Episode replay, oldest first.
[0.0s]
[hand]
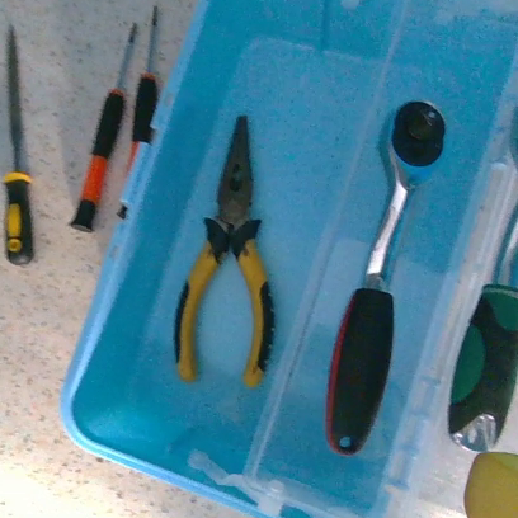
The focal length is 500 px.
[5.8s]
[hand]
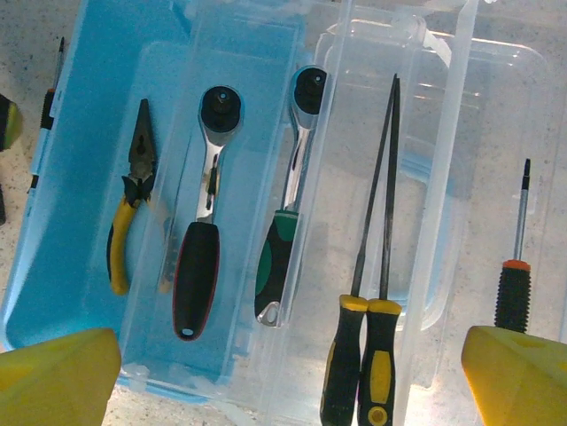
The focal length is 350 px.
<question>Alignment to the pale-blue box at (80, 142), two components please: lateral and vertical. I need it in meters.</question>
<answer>0.152 meters left / 0.009 meters up</answer>
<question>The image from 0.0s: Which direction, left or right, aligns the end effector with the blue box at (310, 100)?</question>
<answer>right</answer>
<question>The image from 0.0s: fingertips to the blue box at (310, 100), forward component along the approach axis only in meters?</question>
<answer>0.258 meters</answer>
